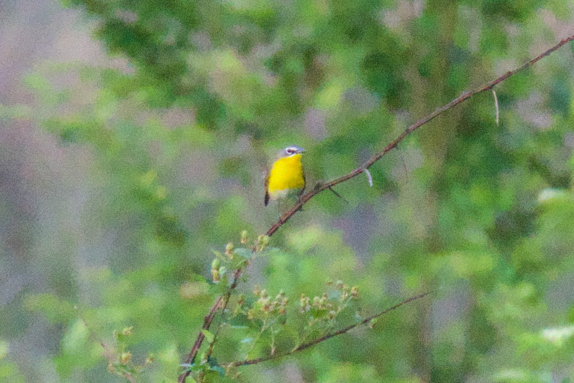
The Euclidean distance from the flower bud cluster at (269, 303) to the thin diagonal branch at (327, 336) measures 0.4 feet.
The thin diagonal branch at (327, 336) lies at roughly 4.9 feet from the camera.
The flower bud cluster at (269, 303) lies at roughly 4.8 feet from the camera.
